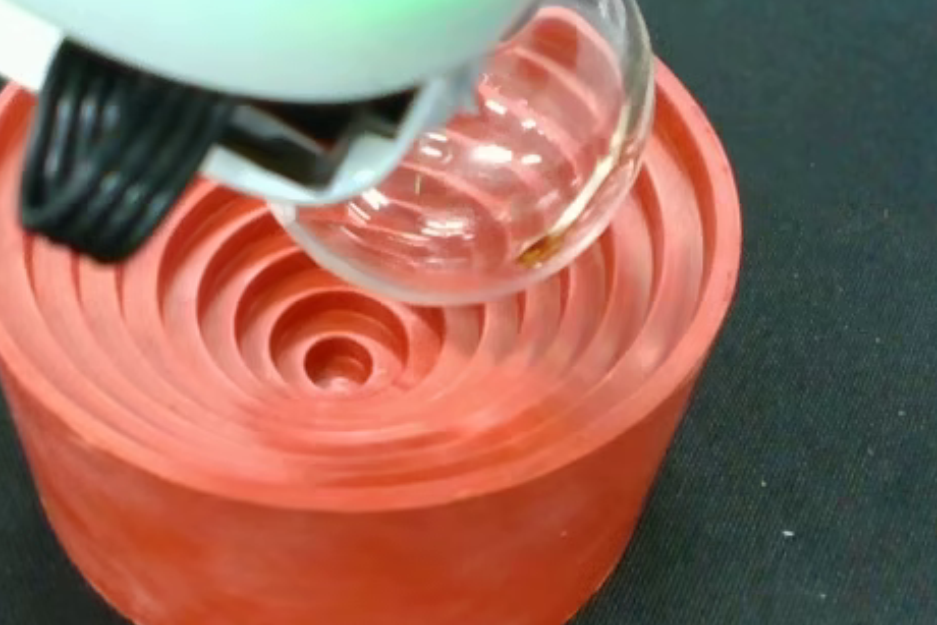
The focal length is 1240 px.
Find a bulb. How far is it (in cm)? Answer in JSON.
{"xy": [500, 196], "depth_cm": 14.4}
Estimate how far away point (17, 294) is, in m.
0.15
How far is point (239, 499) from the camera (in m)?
0.13
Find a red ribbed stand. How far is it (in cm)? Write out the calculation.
Location: (341, 491)
Endpoints: (10, 400), (696, 376)
Apparent size = sqrt((696 - 10)^2 + (400 - 376)^2) = 686 px
True size: about 7.7 cm
Depth = focal length * true size / apparent size = 1240 * 7.7 / 686 = 13.9 cm
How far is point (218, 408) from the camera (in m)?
0.15
